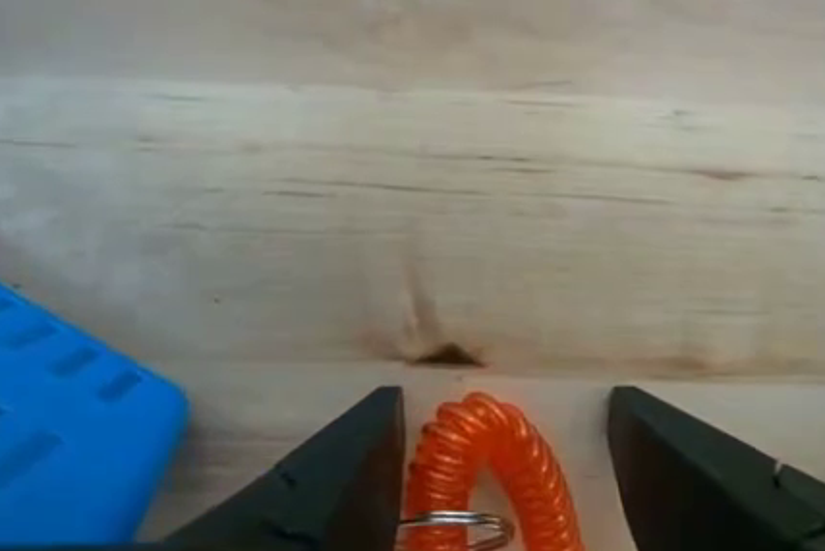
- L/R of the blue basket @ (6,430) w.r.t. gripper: left
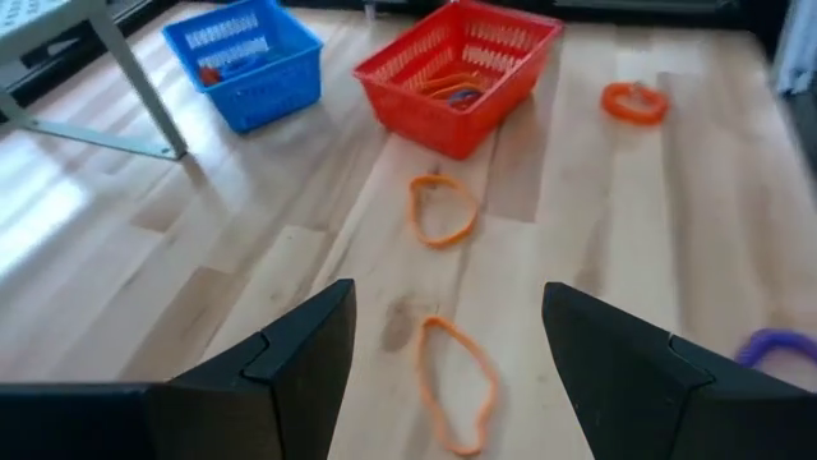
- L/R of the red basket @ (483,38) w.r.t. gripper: right
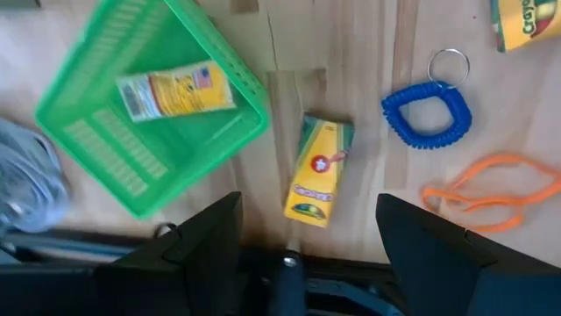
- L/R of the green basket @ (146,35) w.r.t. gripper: left
